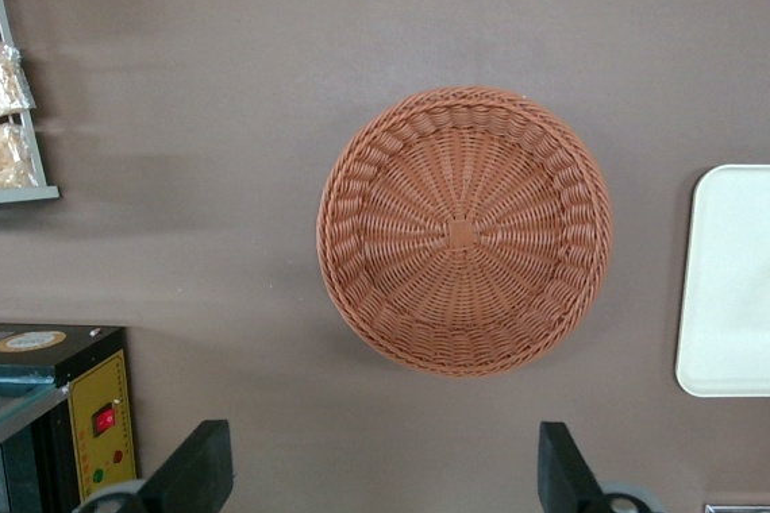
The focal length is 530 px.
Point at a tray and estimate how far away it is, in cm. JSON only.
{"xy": [742, 282], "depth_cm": 58.3}
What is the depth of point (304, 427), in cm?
62.4
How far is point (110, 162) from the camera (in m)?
0.563
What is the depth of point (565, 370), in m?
0.608
